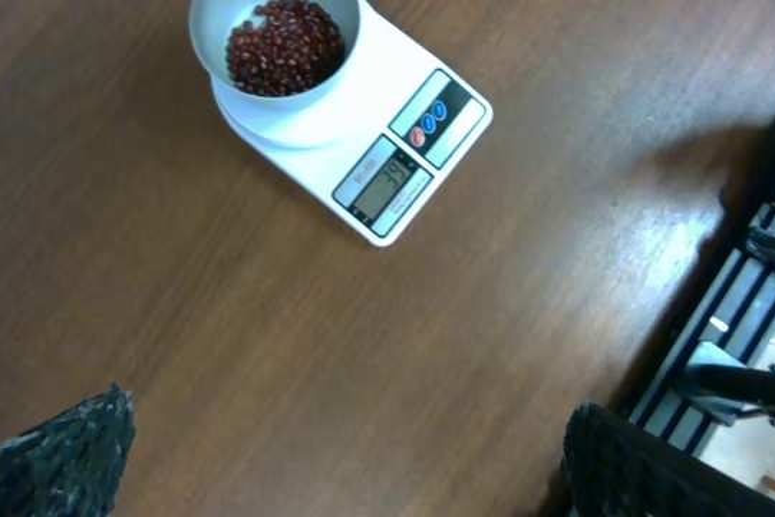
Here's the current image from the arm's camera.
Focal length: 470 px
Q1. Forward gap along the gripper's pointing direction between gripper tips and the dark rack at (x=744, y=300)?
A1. To be level with the dark rack at (x=744, y=300), the gripper must still advance 0.245 m.

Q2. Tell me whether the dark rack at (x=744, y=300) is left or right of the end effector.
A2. The dark rack at (x=744, y=300) lies to the gripper's right.

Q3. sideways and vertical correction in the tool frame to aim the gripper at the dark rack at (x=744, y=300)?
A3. To center the dark rack at (x=744, y=300) on the tool axis, the gripper moves 0.309 m right and 0.119 m down.

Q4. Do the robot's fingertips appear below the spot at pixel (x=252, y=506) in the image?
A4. No.

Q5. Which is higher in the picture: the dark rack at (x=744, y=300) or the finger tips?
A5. In the picture, the dark rack at (x=744, y=300) appears higher than the finger tips.

